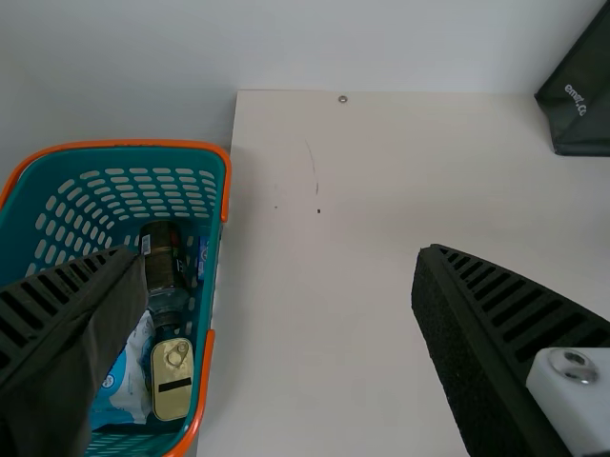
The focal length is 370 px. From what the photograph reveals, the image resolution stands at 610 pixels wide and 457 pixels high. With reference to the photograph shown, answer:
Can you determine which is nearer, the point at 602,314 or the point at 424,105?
the point at 602,314

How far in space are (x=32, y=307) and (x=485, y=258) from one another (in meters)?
0.489

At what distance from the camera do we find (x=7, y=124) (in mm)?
567

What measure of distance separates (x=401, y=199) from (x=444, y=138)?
131mm

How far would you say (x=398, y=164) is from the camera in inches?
21.12

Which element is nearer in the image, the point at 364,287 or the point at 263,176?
the point at 364,287

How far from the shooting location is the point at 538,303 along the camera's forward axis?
81mm

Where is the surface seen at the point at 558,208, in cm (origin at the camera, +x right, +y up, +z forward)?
(34.7, 2.0, 50.5)

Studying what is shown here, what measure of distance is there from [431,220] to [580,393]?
1.499 feet

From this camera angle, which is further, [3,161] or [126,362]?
[3,161]

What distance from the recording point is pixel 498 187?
0.520 m

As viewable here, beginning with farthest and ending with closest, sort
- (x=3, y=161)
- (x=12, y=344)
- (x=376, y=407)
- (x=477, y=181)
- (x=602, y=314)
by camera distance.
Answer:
(x=3, y=161)
(x=477, y=181)
(x=602, y=314)
(x=376, y=407)
(x=12, y=344)

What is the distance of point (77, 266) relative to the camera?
9.9 cm

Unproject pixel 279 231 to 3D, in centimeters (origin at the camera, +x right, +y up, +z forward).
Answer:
(-3.3, -1.2, 48.7)

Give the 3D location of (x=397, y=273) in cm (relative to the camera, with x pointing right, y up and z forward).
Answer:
(11.5, -6.3, 46.2)

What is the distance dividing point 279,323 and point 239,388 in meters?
0.082

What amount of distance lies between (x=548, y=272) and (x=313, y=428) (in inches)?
13.52

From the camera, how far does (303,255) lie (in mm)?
473

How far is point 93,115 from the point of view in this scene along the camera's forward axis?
63.6cm

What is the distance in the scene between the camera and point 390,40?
0.520m

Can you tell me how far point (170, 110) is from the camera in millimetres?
630

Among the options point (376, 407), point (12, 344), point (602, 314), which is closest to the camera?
point (12, 344)

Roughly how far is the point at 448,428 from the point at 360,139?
38.6cm
